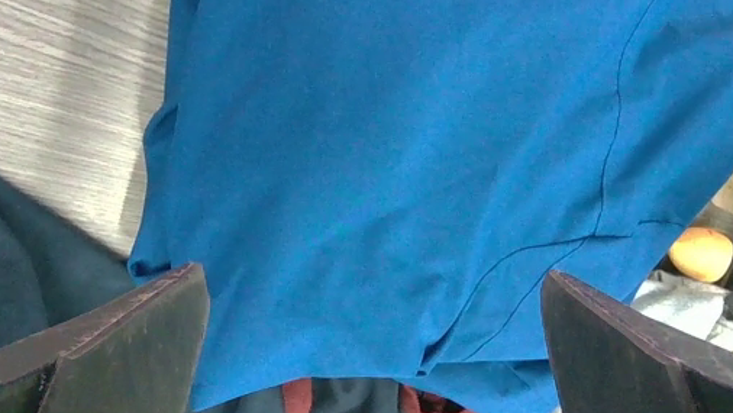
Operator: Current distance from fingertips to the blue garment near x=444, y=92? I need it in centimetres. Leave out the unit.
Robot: 9.6
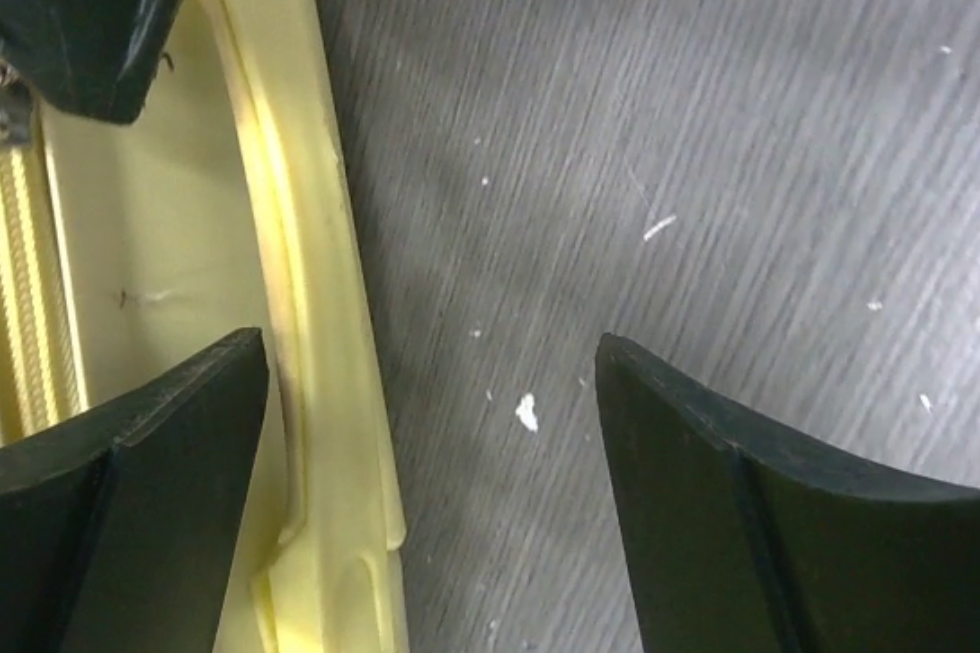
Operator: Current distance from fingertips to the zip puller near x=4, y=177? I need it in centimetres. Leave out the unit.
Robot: 8.3
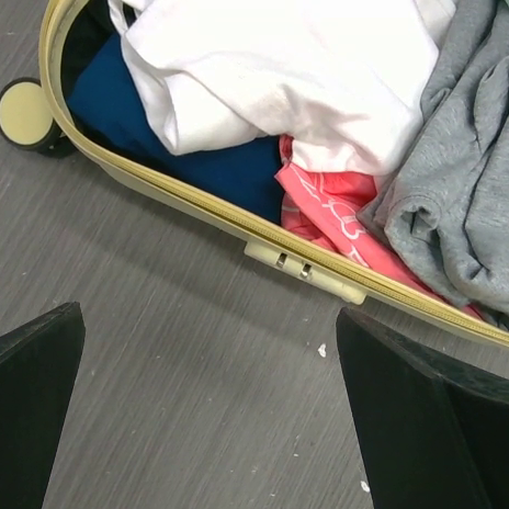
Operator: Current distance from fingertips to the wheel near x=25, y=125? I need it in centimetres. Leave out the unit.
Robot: 25.8
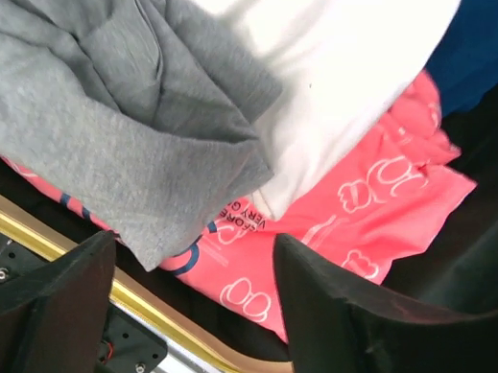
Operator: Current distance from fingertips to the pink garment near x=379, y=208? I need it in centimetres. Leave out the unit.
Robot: 19.2
